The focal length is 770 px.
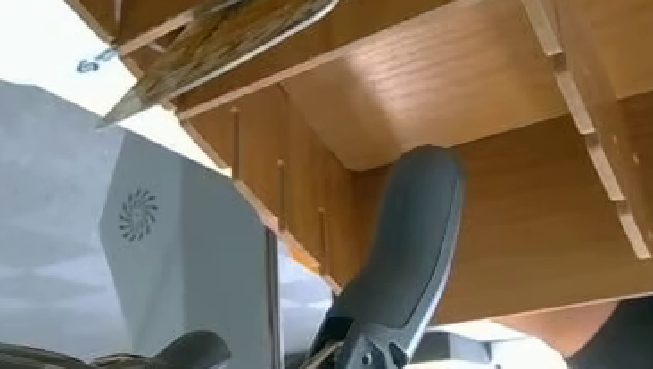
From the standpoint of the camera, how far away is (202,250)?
1.27 m

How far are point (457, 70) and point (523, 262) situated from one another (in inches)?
2.52

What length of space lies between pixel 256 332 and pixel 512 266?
1110 mm

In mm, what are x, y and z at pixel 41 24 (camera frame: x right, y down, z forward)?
(-102, -58, 273)

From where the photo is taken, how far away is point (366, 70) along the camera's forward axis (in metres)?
0.25

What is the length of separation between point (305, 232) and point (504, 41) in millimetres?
85

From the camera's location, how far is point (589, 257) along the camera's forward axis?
235 millimetres

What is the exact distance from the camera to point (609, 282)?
0.753 feet

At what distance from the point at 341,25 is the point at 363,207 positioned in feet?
0.35

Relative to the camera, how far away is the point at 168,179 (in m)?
1.29

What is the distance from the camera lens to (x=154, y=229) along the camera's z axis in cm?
127.8

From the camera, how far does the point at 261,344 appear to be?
1.32m

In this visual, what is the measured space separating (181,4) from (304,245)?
9.5 centimetres

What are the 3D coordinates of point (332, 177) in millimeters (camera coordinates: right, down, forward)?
(2, -2, 276)

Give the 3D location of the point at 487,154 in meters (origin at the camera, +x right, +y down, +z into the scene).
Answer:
(0.054, -0.010, 0.263)

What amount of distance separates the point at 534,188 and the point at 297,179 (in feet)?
0.25

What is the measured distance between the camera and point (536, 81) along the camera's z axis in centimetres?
24.5

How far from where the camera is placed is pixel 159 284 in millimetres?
1240
